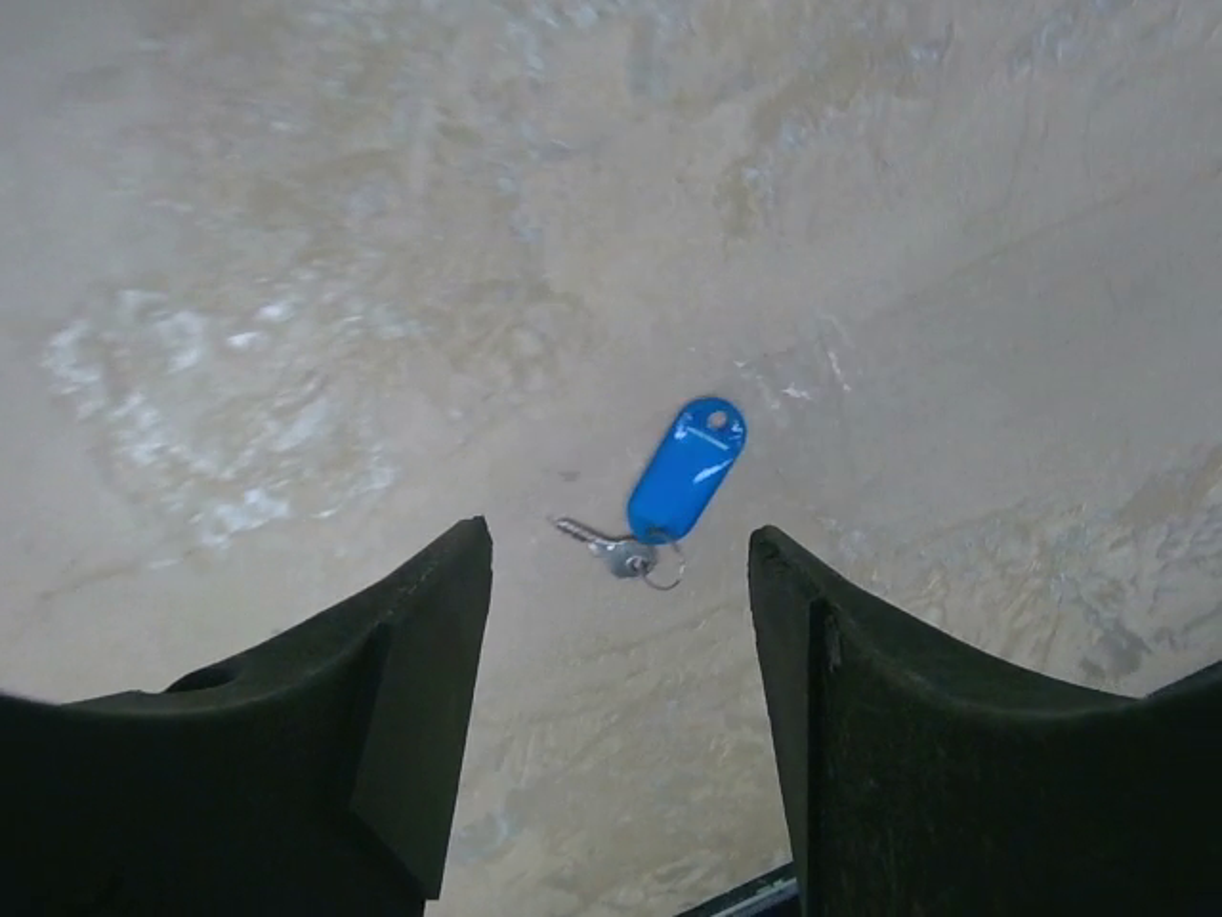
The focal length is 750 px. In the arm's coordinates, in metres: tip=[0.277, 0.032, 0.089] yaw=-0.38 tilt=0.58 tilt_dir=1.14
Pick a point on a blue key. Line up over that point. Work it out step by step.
Blue key: at (707, 438)
Going straight down, the gripper lands at: (612, 444)
Offset right in the image ≈ 0.028 m
Offset up in the image ≈ 0.003 m
Image right, in the arm's axes = (cos(yaw), sin(yaw)) = (cos(-0.38), sin(-0.38)) = (0.929, -0.371)
Image up, in the arm's axes = (-sin(yaw), cos(yaw)) = (0.371, 0.929)
Move = offset right × image right + offset up × image up = 0.028 × (0.929, -0.371) + 0.003 × (0.371, 0.929) = (0.027, -0.008) m
New position = tip + move = (0.277, 0.032) + (0.027, -0.008) = (0.304, 0.024) m
Length of the move = √(0.027² + (-0.008)²) = 0.028 m
Already lined up (within 0.02 m)? 0.028 ≥ 0.02, so no
